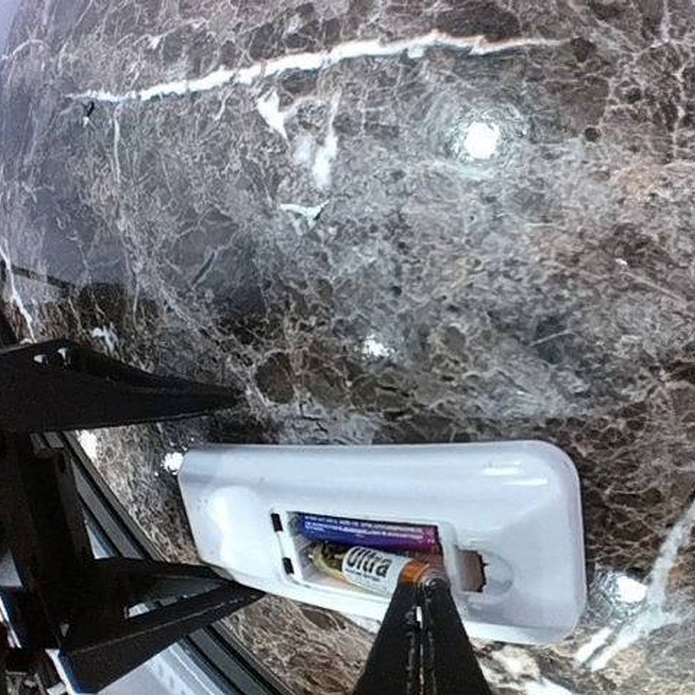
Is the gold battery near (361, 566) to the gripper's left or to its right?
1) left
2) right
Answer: 1
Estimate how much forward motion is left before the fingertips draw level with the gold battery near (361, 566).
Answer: 0.016 m
